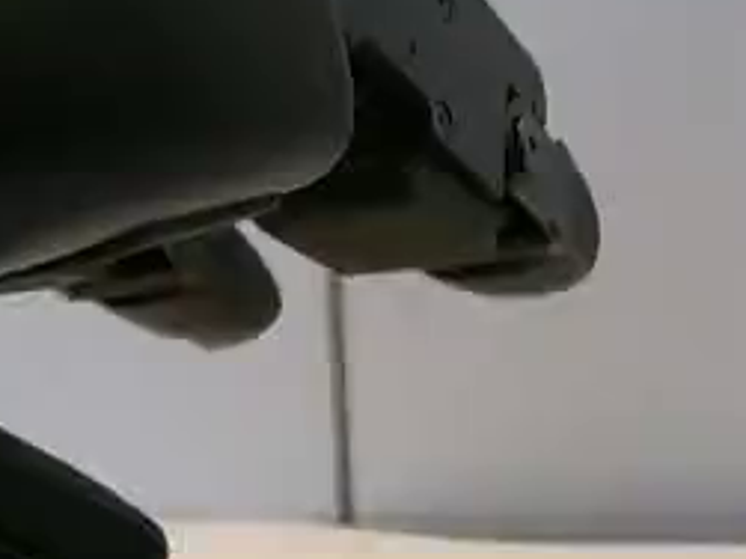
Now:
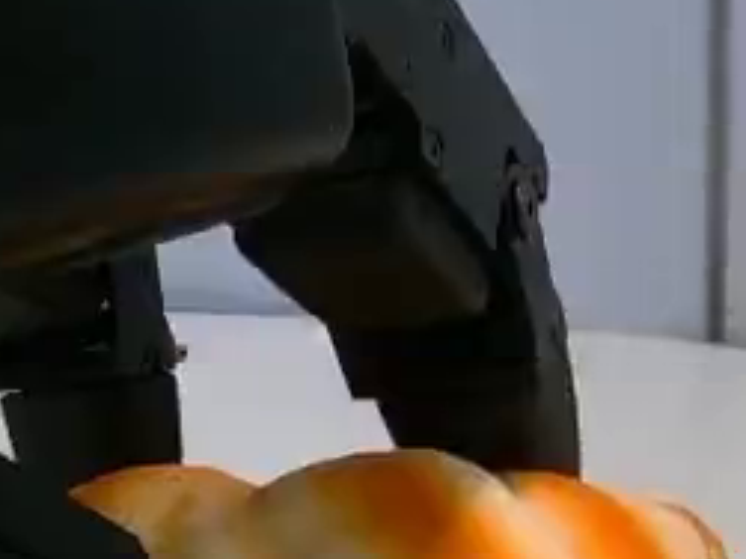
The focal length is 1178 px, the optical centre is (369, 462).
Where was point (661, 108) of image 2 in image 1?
[298, 350]
